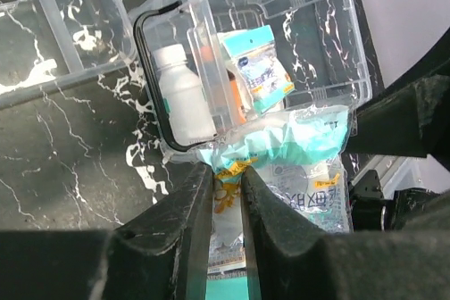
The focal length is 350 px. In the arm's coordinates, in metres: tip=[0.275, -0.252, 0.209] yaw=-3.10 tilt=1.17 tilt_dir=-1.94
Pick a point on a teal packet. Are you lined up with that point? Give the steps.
Teal packet: at (304, 170)
Spot straight below the gripper: (71, 171)
Gap right in the image ≈ 0.021 m
Gap up in the image ≈ 0.001 m
Image right, in the arm's axes = (cos(yaw), sin(yaw)) = (cos(-3.10), sin(-3.10)) = (-0.999, -0.042)
Image up, in the arm's axes = (-sin(yaw), cos(yaw)) = (0.042, -0.999)
Move = gap right * image right + gap up * image up = 0.021 * (-0.999, -0.042) + 0.001 * (0.042, -0.999) = (-0.021, -0.002) m
Goal = tip + move = (0.275, -0.252) + (-0.021, -0.002) = (0.254, -0.254) m
Distance to move = sqrt((-0.021)^2 + (-0.002)^2) = 0.021 m
Lined up (within 0.02 m)? 0.021 >= 0.02, so no
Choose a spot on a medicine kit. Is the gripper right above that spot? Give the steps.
Medicine kit: at (308, 0)
Spot straight below the gripper: (71, 171)
Gap right in the image ≈ 0.226 m
Gap up in the image ≈ 0.200 m
Image right, in the arm's axes = (cos(yaw), sin(yaw)) = (cos(-3.10), sin(-3.10)) = (-0.999, -0.042)
Image up, in the arm's axes = (-sin(yaw), cos(yaw)) = (0.042, -0.999)
Move = gap right * image right + gap up * image up = 0.226 * (-0.999, -0.042) + 0.200 * (0.042, -0.999) = (-0.217, -0.209) m
Goal = tip + move = (0.275, -0.252) + (-0.217, -0.209) = (0.058, -0.461) m
Distance to move = sqrt((-0.217)^2 + (-0.209)^2) = 0.301 m
Lined up (within 0.02 m)? 0.301 >= 0.02, so no
